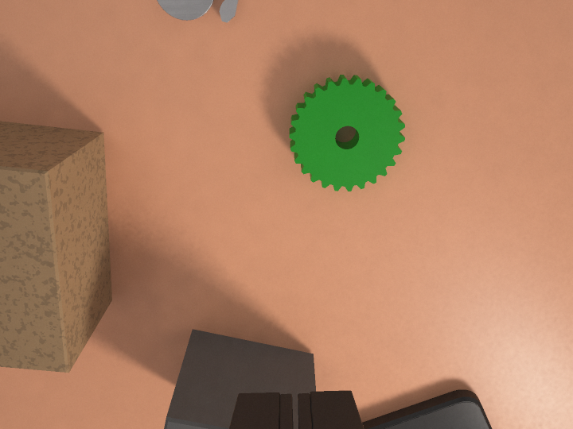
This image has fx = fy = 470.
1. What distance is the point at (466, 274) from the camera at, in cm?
21.9 cm.
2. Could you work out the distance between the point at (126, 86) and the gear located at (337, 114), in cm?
8.4 cm.
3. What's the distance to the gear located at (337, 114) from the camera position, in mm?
178 mm.
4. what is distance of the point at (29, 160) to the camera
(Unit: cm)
15.3 cm.
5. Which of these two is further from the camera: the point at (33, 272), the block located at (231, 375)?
The block located at (231, 375).
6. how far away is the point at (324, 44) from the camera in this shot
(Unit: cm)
17.7 cm.
